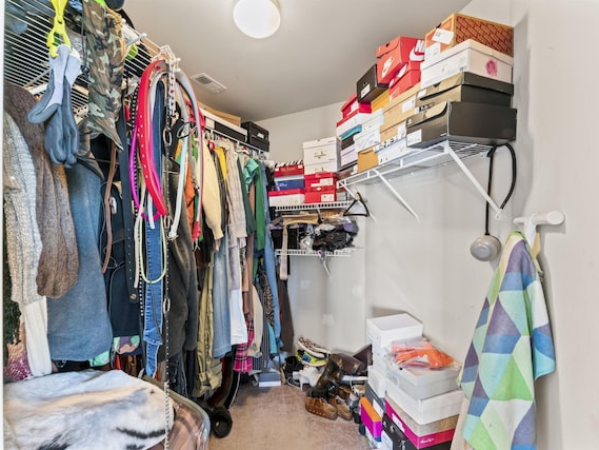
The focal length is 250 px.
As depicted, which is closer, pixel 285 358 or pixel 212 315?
pixel 212 315

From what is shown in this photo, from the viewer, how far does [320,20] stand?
1.20 metres

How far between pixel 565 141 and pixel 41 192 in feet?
4.20

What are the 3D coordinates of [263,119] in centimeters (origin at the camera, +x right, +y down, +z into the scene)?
(-32, -94, 227)

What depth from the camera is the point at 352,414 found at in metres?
1.53

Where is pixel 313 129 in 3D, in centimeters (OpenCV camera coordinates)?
(11, -79, 210)

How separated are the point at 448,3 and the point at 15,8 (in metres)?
1.49

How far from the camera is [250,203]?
67.0 inches

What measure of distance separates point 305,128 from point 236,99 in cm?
59

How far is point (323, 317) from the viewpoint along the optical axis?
206 centimetres

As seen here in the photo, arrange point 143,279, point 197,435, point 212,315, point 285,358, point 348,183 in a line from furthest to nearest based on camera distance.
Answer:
point 285,358 → point 348,183 → point 212,315 → point 143,279 → point 197,435

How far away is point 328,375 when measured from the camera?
1.70 metres

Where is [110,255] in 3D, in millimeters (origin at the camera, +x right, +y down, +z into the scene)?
(-591, 95, 784)

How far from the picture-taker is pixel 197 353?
133cm

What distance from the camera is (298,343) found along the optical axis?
2.11m

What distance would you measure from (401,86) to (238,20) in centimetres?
76

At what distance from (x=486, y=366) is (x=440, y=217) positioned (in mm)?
708

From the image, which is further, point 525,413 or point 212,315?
point 212,315

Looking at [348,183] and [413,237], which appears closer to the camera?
[413,237]

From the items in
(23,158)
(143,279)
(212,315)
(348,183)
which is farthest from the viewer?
(348,183)

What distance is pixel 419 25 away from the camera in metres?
1.25

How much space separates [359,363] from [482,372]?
103 centimetres

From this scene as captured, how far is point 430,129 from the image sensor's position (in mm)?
889
